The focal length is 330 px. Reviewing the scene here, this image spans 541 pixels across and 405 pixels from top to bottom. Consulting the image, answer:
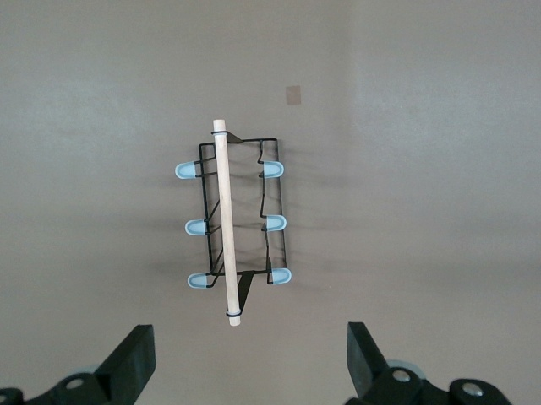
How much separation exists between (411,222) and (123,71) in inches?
21.28

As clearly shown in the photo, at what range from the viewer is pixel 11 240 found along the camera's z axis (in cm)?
57.7

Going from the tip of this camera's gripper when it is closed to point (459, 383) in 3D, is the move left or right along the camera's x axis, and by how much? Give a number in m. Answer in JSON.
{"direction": "right", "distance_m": 0.066}

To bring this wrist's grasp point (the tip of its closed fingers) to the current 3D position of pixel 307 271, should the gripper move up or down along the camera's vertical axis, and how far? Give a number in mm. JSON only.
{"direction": "down", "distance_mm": 51}

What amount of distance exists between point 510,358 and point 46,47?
959mm

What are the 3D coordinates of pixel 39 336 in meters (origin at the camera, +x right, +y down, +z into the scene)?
(-0.432, 0.241, 0.600)

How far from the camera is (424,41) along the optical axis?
20.28 inches

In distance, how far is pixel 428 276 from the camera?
56.5cm

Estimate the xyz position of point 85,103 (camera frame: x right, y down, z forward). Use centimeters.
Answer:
(-31.3, -17.2, 54.2)

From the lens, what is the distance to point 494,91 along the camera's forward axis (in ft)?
1.71

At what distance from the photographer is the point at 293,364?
59.4cm

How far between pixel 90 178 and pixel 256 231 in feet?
0.98

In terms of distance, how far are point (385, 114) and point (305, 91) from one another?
13.5cm

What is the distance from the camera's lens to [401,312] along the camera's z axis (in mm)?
575

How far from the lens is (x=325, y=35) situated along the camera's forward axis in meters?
0.52

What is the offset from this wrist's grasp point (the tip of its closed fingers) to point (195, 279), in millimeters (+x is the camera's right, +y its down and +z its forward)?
(-104, 47, 319)

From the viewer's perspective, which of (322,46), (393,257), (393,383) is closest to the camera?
(393,383)

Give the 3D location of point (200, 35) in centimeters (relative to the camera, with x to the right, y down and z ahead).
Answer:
(-11.6, -27.4, 52.3)

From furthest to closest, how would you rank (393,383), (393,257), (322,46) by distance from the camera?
(393,257) → (322,46) → (393,383)

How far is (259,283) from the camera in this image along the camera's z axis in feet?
1.89

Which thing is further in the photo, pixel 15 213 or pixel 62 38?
pixel 15 213

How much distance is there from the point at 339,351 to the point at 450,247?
10.55 inches

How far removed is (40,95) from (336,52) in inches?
19.45

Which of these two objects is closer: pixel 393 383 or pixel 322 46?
pixel 393 383

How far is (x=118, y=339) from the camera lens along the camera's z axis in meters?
0.60

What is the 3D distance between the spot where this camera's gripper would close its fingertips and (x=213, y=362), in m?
0.50

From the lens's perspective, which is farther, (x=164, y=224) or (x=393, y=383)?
(x=164, y=224)
